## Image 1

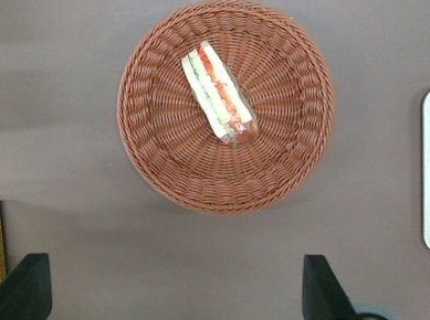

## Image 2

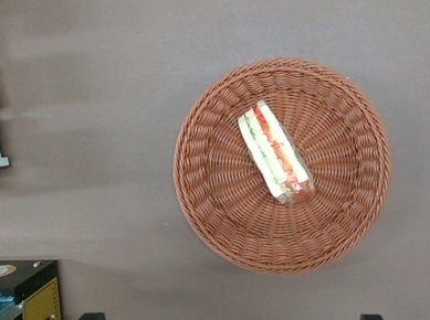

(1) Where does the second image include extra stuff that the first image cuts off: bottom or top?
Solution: Top
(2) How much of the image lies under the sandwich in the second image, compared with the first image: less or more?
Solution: Less
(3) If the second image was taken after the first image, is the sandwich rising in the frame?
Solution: No
